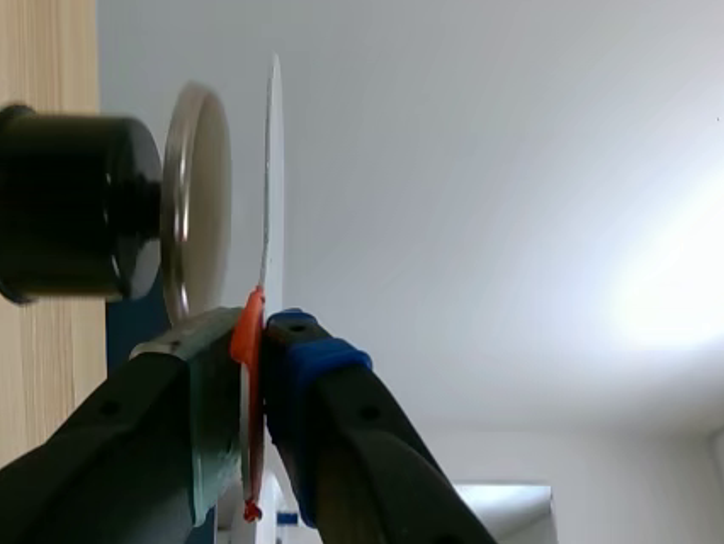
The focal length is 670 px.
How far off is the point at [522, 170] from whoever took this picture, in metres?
Looks like 1.442 metres.
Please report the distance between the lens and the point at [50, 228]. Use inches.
About 4.5 inches from the camera.
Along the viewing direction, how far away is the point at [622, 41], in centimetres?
It's 116.4 centimetres away.
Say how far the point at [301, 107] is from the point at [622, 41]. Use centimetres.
That's roughly 56.8 centimetres.
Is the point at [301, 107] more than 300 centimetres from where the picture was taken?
No.
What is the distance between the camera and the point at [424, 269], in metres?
1.769 metres from the camera.
